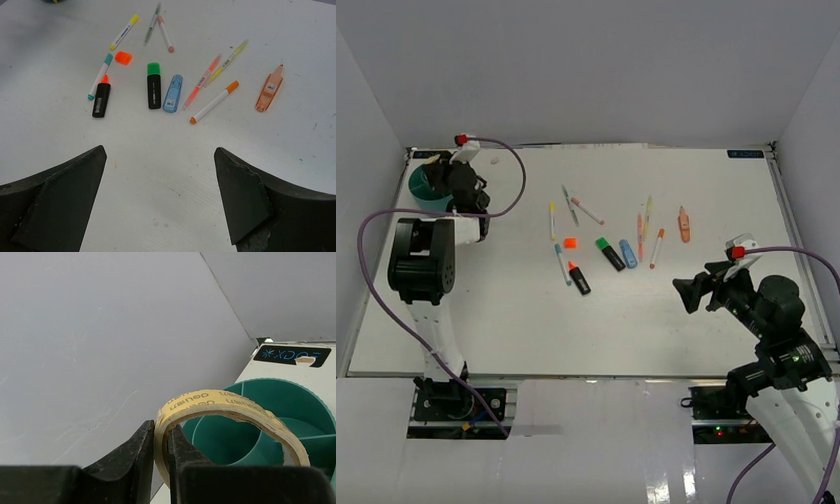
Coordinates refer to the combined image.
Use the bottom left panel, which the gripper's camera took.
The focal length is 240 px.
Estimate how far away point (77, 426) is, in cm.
31.7
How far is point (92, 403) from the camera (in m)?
0.32
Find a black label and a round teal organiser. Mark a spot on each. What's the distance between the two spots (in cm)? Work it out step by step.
Black label: pixel (290, 354), depth ≈ 35.7 cm
Round teal organiser: pixel (313, 411), depth ≈ 21.3 cm
Difference in the image plane ≈ 9.5 cm
Depth difference = 35.7 − 21.3 = 14.4 cm
Straight-line distance = √(difference in the image plane² + depth difference²) = √(9.5² + 14.4²) = 17.3 cm
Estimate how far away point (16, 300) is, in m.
0.25
